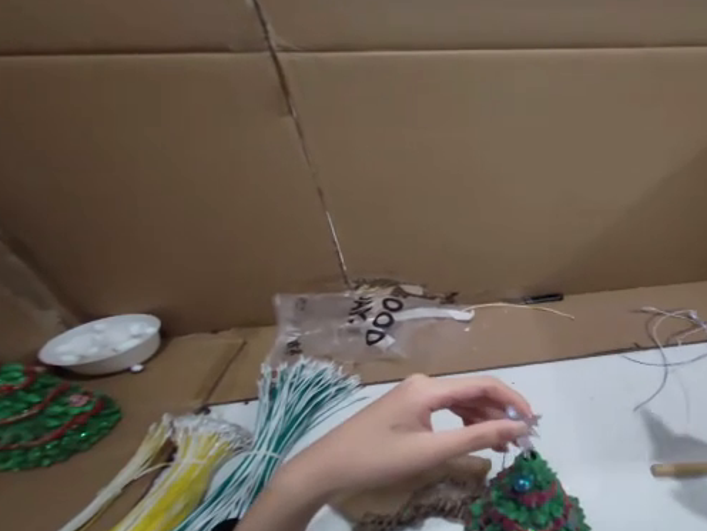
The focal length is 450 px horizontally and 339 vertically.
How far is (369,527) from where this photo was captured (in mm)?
383

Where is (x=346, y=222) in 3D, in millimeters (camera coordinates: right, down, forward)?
(-2, -73, 619)

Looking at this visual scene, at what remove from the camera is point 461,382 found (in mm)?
247

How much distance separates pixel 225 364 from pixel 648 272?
0.63 metres

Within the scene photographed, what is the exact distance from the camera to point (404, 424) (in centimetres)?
23.9

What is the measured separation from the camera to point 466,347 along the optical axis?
1.900 ft

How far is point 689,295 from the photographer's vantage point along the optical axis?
0.58m

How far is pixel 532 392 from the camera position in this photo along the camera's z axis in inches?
19.05

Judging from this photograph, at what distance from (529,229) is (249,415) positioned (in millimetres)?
456

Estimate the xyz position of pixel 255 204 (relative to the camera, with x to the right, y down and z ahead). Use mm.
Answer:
(-105, -96, 610)

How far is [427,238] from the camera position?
2.046ft

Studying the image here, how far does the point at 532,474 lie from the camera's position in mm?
240

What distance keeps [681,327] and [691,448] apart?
0.759 ft

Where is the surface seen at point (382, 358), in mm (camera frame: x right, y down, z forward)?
(41, 160, 596)

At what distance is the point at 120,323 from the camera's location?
719 millimetres
